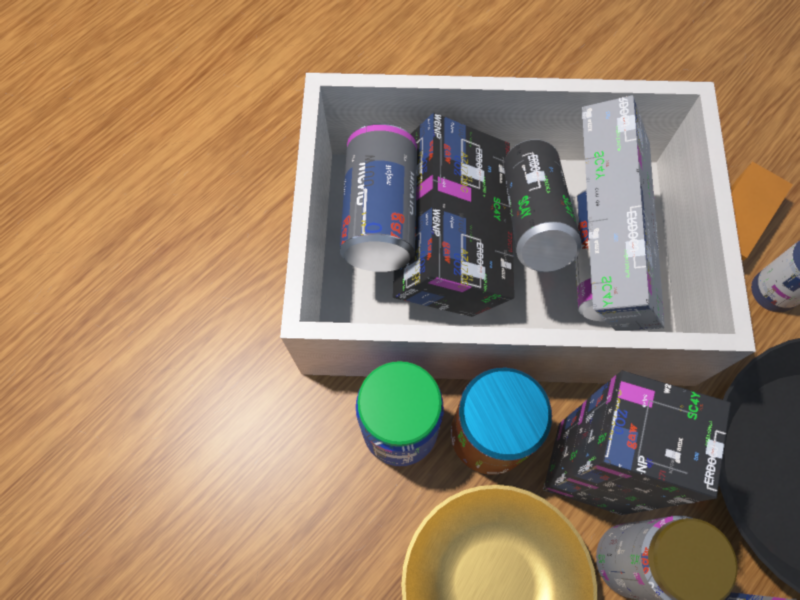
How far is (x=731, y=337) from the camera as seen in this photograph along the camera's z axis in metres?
0.548

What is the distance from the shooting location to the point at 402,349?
0.571 metres

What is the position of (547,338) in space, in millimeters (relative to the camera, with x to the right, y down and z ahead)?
(119, 31, 549)

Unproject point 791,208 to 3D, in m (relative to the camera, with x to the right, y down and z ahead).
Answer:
(0.415, -0.097, 0.723)

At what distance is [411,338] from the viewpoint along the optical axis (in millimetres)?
549

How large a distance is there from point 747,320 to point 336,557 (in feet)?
1.318

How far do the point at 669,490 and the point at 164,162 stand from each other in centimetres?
59.4

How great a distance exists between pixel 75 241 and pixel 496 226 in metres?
0.436

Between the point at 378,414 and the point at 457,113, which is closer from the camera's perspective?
the point at 378,414

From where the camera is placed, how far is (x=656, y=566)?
0.465 meters

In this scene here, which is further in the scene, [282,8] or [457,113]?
[282,8]

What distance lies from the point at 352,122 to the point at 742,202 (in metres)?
0.400

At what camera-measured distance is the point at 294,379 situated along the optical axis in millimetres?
661

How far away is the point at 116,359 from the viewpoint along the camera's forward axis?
2.194ft

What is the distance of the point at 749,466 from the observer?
0.626 meters

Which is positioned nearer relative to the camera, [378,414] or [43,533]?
[378,414]

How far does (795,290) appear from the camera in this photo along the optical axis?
63.4 cm

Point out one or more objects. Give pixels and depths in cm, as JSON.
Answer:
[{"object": "box", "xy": [459, 221], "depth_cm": 61.9}, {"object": "jar", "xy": [667, 560], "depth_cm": 46.5}]
